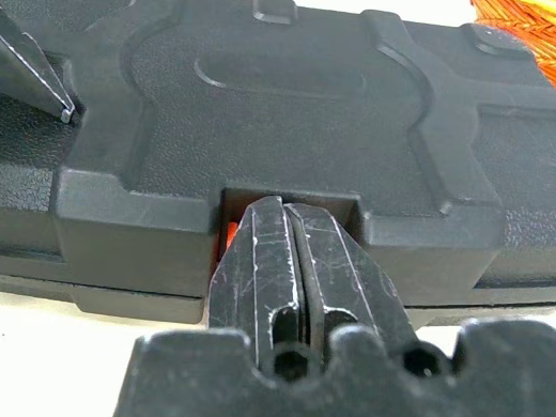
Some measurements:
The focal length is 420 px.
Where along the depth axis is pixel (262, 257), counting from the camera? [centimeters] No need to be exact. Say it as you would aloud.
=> Seven centimetres.
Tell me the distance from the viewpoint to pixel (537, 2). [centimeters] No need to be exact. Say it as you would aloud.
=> Twenty-three centimetres.
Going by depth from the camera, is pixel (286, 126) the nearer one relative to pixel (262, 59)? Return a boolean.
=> True
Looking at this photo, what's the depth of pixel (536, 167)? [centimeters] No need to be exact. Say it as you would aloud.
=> Thirteen centimetres.
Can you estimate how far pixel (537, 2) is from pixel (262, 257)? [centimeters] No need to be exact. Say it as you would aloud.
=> Twenty-four centimetres.
